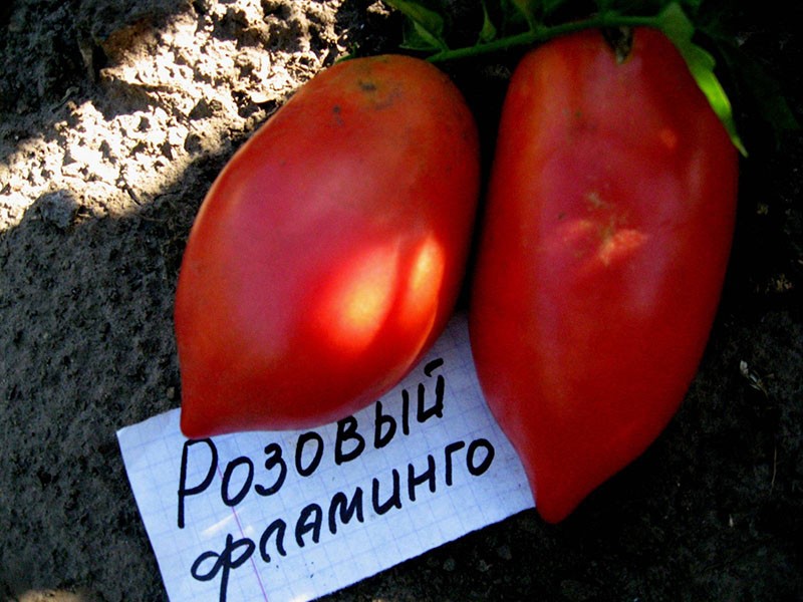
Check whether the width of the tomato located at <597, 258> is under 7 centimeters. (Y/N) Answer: Y
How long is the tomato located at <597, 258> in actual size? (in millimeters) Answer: ~112 millimeters
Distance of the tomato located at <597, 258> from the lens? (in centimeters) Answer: ~27.1 centimeters
